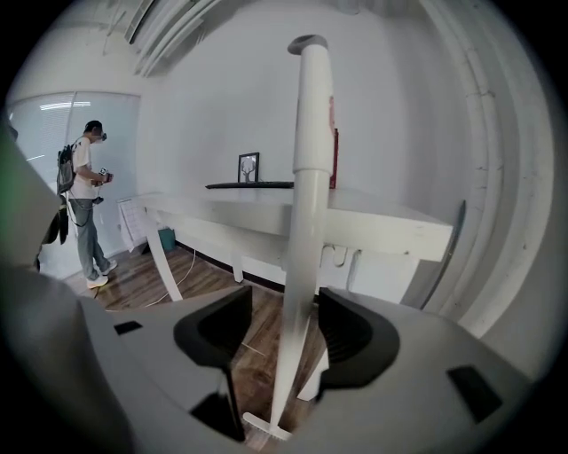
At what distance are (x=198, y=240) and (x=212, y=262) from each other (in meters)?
0.268

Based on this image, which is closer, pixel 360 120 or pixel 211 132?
pixel 360 120

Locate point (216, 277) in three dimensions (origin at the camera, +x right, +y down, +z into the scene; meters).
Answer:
(-0.590, 0.475, 1.032)

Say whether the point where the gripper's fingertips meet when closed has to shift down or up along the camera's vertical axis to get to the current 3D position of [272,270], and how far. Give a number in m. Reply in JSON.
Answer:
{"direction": "down", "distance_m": 0.271}

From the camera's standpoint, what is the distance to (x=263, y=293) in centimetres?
91.6

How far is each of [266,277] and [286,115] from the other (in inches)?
40.36

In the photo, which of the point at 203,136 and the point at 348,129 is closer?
the point at 348,129

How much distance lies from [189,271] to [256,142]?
4.065ft

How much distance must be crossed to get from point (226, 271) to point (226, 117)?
48.75 inches

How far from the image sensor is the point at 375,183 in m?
0.521

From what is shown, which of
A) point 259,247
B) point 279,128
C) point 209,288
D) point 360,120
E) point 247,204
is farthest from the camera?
point 209,288

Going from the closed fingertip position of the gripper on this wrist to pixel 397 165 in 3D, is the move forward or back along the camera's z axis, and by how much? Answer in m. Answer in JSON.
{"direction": "forward", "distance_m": 0.353}

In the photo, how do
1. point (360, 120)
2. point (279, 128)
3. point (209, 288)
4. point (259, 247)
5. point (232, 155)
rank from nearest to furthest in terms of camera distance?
point (259, 247) < point (360, 120) < point (279, 128) < point (232, 155) < point (209, 288)

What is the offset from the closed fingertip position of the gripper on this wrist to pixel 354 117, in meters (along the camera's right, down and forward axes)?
(0.320, -0.532, 0.369)

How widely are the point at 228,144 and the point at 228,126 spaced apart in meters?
0.127

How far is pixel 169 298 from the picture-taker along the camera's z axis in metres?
0.735

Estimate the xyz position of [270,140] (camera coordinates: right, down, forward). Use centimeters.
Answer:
(-8.5, -45.5, 66.9)

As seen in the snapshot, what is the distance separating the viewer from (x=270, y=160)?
0.700m

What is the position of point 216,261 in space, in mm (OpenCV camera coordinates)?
(-646, 361, 1156)

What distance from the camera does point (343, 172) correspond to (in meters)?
0.568

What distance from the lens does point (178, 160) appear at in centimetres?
108.1

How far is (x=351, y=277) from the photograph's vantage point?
104 millimetres

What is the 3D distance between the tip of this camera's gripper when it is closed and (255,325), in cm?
80.1

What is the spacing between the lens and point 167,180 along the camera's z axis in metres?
1.276

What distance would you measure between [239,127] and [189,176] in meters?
0.694

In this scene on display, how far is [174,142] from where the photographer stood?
1.067 m

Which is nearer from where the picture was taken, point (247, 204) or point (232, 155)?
point (247, 204)
